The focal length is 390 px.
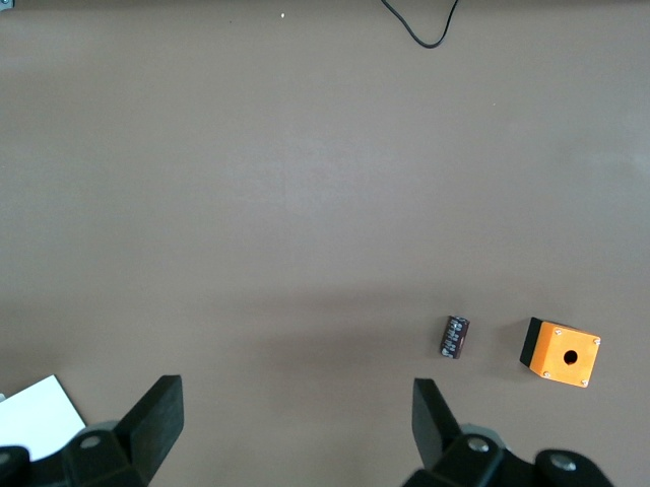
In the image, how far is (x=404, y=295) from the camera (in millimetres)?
625

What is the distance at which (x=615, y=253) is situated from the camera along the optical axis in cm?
62.4

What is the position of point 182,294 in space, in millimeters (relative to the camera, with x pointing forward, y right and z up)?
(622, -230, -79)

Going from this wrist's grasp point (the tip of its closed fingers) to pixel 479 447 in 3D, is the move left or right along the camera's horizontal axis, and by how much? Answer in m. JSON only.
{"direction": "right", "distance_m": 0.051}

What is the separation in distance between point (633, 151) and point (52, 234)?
3.037 ft

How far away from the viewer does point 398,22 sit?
0.599 m

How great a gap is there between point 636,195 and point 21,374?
102.5 centimetres

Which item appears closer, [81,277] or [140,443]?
[140,443]

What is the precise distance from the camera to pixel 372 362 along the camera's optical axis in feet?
2.072

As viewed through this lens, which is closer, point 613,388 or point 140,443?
point 140,443

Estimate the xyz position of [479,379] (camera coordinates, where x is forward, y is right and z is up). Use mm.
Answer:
(635, 247, -219)

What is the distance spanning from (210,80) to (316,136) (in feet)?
0.602

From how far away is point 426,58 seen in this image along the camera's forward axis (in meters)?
0.603

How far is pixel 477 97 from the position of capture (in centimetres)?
60.7

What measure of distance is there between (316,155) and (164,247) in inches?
10.97

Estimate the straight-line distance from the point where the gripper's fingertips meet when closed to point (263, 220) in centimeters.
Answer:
47.1

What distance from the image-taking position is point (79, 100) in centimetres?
60.1

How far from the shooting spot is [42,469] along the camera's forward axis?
0.103 m

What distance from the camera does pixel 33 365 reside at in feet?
2.054

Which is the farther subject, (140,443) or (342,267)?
(342,267)

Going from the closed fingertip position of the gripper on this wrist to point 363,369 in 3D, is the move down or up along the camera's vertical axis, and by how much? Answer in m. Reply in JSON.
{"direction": "down", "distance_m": 0.141}

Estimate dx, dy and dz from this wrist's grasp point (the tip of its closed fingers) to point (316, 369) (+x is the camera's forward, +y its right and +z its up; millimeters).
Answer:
(467, -7, -141)

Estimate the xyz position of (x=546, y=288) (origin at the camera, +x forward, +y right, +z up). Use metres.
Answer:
(0.627, 0.352, -0.070)

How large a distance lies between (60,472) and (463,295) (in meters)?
0.599

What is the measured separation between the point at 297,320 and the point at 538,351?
1.224 feet
